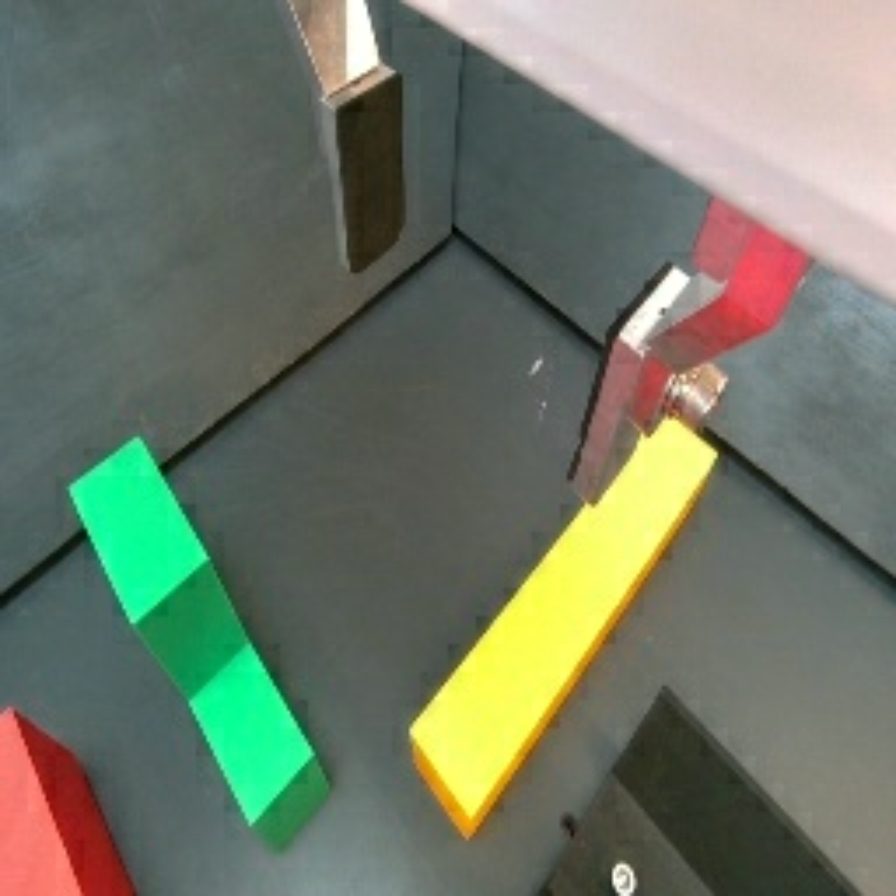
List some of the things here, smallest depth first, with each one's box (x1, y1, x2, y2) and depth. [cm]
green zigzag block: [70, 438, 329, 847], 20.0 cm
yellow block: [410, 420, 718, 836], 23.1 cm

